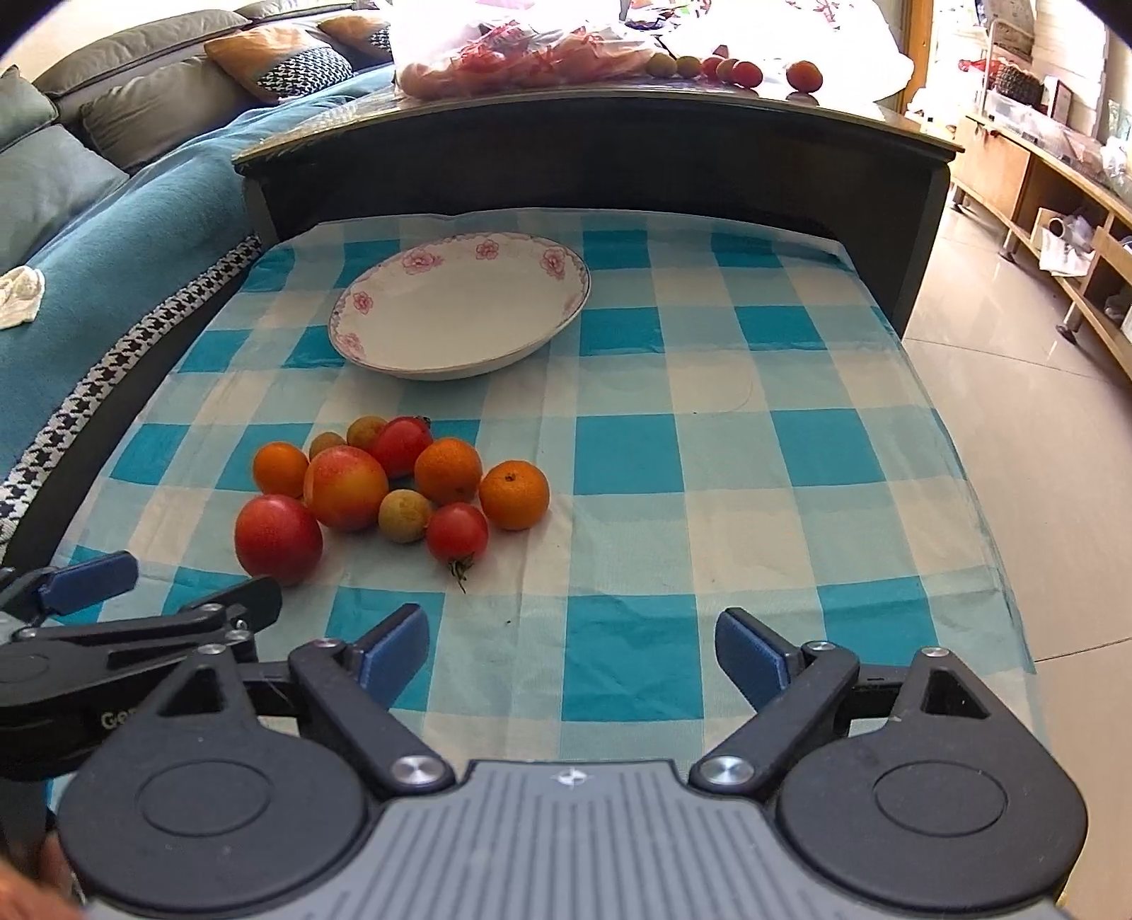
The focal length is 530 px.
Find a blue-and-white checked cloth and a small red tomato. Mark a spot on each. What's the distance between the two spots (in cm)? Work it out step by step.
Blue-and-white checked cloth: pixel (733, 429), depth ≈ 28.5 cm
Small red tomato: pixel (458, 529), depth ≈ 23.2 cm
Difference in the image plane ≈ 15.1 cm
Depth difference = 28.5 − 23.2 = 5.3 cm
Straight-line distance = √(difference in the image plane² + depth difference²) = √(15.1² + 5.3²) = 16.0 cm
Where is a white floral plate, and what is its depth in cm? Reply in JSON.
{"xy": [465, 305], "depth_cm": 37.3}
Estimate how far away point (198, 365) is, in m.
0.355
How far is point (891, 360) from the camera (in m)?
0.306
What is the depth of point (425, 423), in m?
0.278
